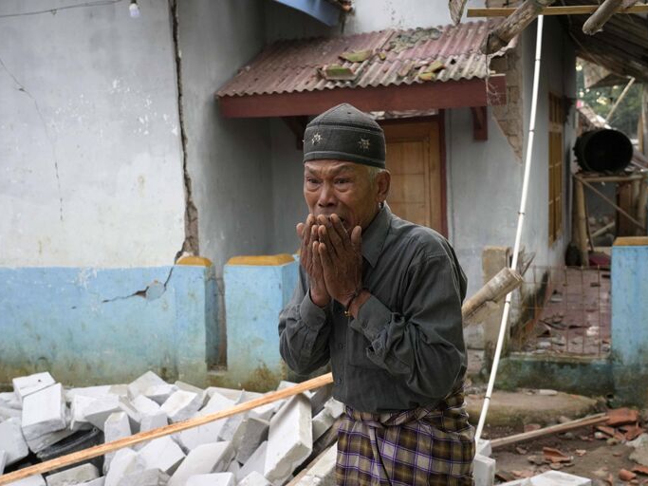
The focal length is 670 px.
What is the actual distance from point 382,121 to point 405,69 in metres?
1.32

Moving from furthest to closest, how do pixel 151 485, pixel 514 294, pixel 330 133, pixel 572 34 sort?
pixel 572 34 > pixel 514 294 > pixel 151 485 > pixel 330 133

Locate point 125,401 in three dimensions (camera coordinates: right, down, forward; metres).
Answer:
(-1.68, 1.34, 5.62)

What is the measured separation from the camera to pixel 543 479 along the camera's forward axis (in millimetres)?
3686

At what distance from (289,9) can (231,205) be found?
2577mm

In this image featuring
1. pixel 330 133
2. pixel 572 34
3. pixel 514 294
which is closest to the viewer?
pixel 330 133

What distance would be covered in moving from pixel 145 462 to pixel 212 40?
436cm

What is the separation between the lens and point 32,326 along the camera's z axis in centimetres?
707

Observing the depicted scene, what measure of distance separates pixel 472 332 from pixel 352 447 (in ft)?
17.3

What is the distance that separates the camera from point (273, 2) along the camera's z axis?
810 cm

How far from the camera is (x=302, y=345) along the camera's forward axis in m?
2.15

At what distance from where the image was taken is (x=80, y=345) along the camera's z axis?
693cm

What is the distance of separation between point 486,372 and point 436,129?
9.10ft

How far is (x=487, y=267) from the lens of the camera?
605cm

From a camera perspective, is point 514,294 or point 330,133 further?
point 514,294

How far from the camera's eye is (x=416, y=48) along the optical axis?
7.02m

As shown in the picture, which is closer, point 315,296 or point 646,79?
point 315,296

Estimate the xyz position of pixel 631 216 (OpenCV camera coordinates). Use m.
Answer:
(5.98, -0.51, 13.14)

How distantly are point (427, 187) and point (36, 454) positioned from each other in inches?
188

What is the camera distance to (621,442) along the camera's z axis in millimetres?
5240

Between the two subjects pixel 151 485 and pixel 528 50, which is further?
pixel 528 50

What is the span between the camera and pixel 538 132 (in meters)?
8.60

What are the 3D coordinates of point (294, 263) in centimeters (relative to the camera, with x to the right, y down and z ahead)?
(-28, 20, 646)
